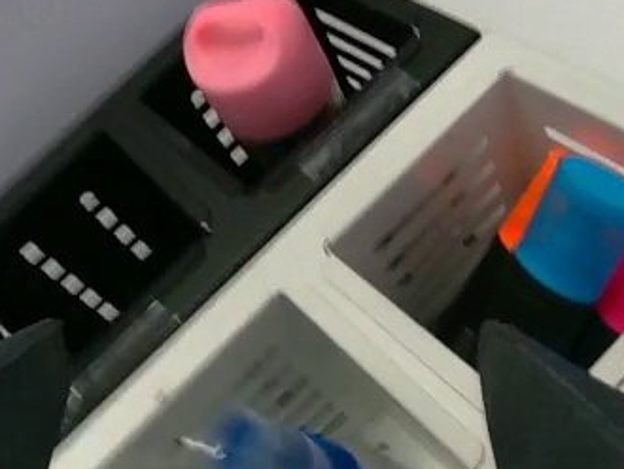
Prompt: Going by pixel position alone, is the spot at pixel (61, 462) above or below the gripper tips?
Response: In the photo, the spot at pixel (61, 462) is below the gripper tips.

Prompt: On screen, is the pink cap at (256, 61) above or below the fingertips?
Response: In the picture, the pink cap at (256, 61) is above the fingertips.

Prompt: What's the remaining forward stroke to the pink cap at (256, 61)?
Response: 109 mm more.

